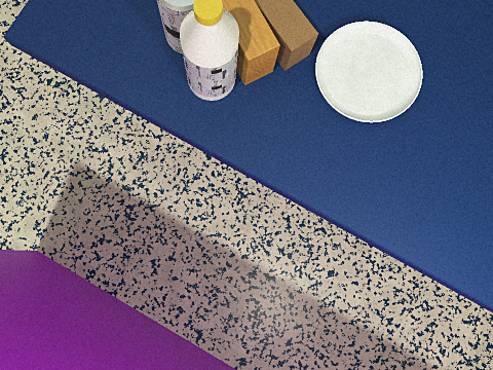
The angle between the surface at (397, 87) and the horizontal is 0 degrees.
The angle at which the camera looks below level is 80 degrees.
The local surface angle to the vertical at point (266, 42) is 90 degrees.
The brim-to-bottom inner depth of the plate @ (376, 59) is 0.9 centimetres.
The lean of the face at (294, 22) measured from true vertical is 90 degrees.
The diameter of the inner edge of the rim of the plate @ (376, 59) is 14.6 centimetres.
